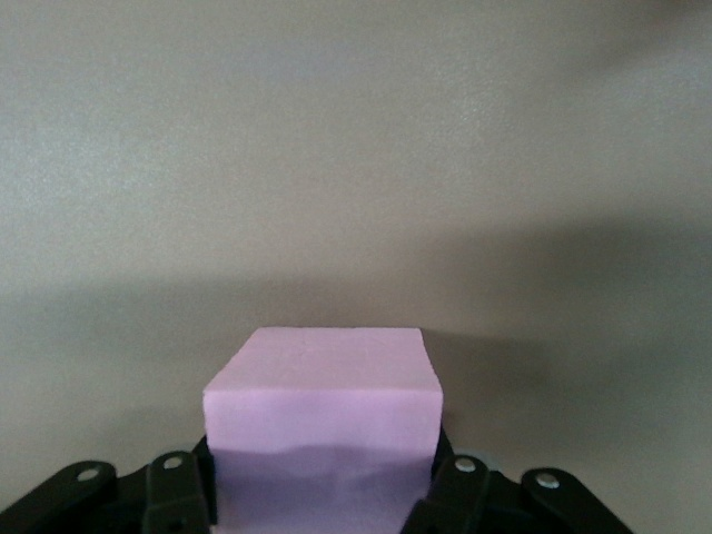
**distance camera the pink cube seen at (324, 417)**
roughly 11.8 cm

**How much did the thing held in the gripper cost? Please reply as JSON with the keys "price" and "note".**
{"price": null, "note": "The photo doesn't show what it cost, so I can't tell."}

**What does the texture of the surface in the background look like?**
Fine-grained and slightly speckled, with a soft sheen

**camera to the point at (639, 58) distance pls**
roughly 15.2 cm

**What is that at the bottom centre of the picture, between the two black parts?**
It's a pale pink block with flat faces, possibly made of foam.

**Any idea how far the pink cube seen at (324, 417) is from the point at (272, 423)?**
roughly 1.4 cm

**The point at (124, 510) to the point at (169, 170), how far?**
roughly 11.1 cm

